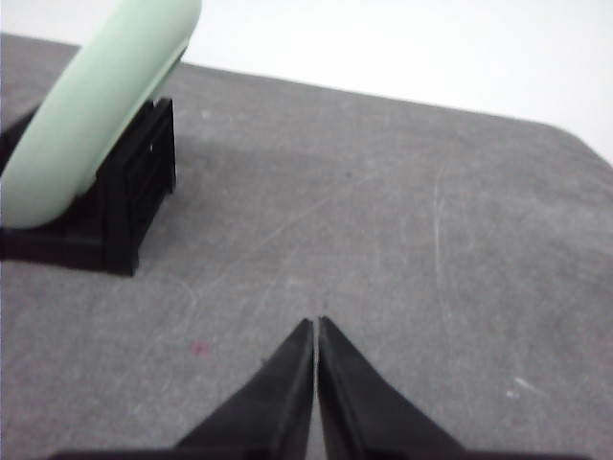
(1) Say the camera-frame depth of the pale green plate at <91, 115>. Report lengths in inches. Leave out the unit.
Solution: 7.8
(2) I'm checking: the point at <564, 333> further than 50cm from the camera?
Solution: No.
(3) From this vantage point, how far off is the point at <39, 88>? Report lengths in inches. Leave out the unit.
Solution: 19.8
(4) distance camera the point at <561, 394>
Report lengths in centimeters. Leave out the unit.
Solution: 25.9
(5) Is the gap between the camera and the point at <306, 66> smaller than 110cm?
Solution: Yes.
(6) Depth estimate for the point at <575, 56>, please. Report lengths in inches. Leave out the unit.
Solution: 25.0
